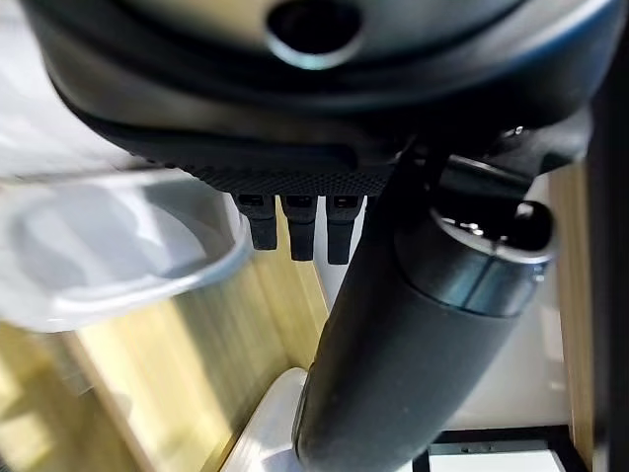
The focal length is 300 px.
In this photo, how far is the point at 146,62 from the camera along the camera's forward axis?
0.161 ft

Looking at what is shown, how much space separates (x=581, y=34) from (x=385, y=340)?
0.06 meters

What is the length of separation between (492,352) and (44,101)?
0.663 ft

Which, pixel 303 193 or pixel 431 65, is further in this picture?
pixel 303 193

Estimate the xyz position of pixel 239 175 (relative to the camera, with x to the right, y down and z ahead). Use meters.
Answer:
(-0.020, -0.016, 0.081)

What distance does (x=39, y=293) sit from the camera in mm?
139

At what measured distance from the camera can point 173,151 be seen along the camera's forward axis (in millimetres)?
64

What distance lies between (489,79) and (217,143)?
0.05 metres

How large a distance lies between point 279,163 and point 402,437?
7.2cm

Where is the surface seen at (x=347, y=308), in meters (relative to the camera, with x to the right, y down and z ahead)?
(0.007, 0.016, 0.067)

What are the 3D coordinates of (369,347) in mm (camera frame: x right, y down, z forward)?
(12, 24, 62)

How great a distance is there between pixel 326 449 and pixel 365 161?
0.08 metres

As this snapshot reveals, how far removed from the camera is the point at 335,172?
0.07 meters

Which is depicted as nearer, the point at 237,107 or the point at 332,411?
the point at 237,107

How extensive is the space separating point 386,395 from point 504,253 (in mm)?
41

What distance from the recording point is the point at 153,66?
50mm

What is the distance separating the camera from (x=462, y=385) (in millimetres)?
64

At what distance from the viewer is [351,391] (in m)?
0.07

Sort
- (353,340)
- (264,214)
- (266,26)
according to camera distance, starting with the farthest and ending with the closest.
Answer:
(264,214) > (353,340) > (266,26)

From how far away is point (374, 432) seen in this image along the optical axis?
72 millimetres

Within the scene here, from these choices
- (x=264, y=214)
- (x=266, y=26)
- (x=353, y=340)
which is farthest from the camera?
(x=264, y=214)

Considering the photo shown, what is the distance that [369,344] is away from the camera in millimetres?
62

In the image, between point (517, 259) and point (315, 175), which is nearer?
point (517, 259)
